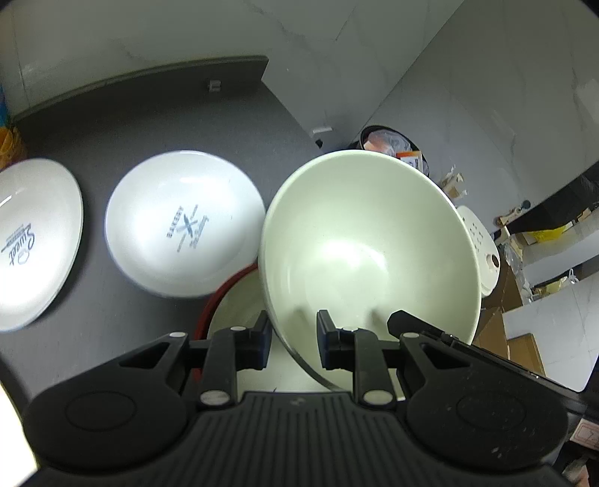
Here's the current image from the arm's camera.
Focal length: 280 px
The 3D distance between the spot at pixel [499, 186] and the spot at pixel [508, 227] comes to 34.3 centimetres.
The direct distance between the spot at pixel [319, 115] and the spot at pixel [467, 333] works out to 73.8 centimetres.
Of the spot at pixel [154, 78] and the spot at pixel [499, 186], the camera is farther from the spot at pixel [499, 186].
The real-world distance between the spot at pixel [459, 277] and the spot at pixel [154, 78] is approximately 46.2 centimetres.
